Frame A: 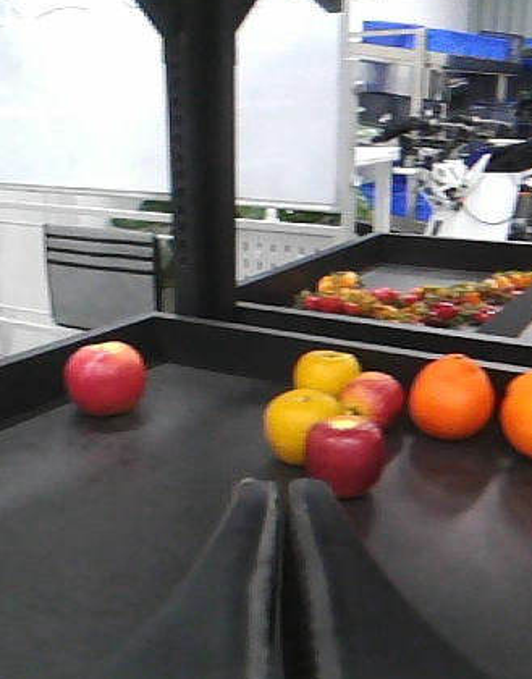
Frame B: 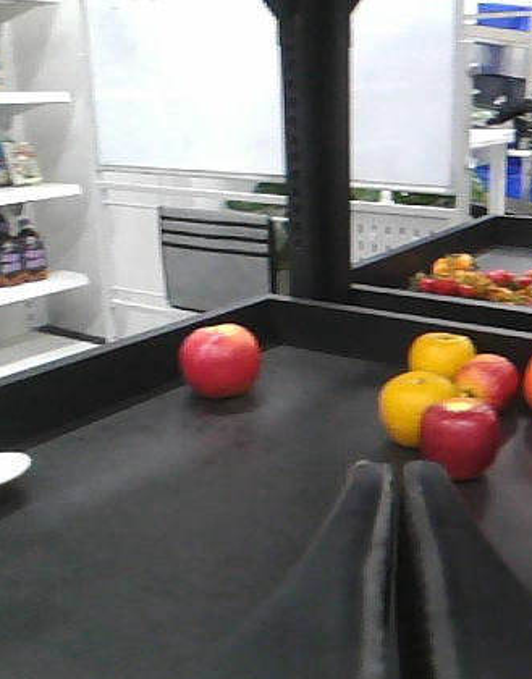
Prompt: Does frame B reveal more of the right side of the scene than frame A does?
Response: No.

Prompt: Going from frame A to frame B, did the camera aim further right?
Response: No.

